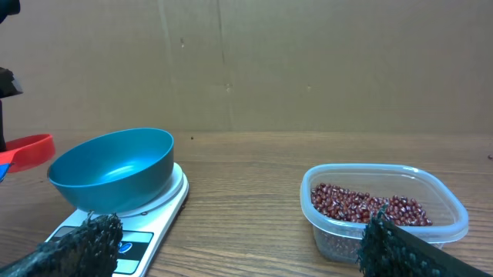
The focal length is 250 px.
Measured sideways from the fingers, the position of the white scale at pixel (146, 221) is 13.4 cm left.
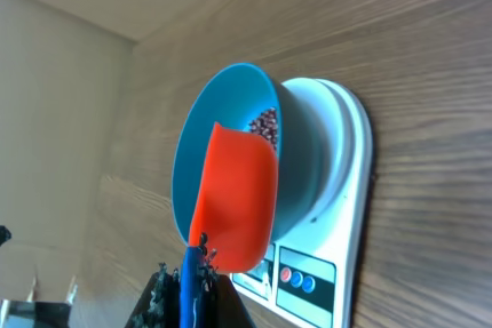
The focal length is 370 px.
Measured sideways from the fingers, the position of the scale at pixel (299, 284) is 8.2 cm right.
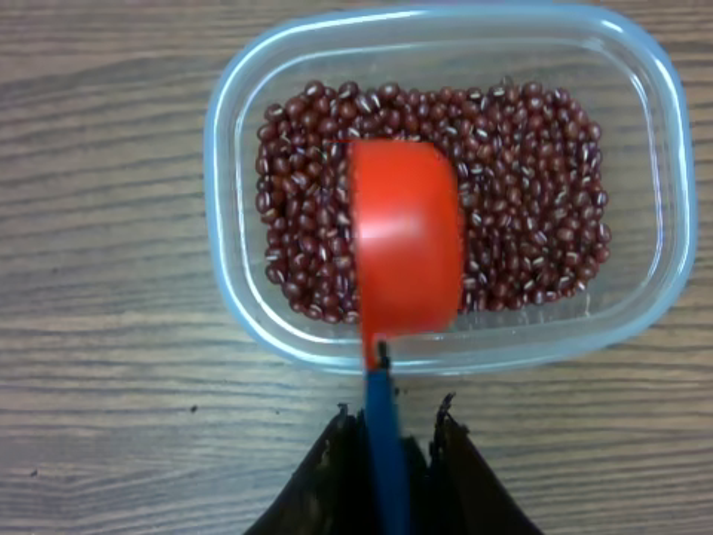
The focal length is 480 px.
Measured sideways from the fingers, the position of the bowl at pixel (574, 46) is 5.7 cm right.
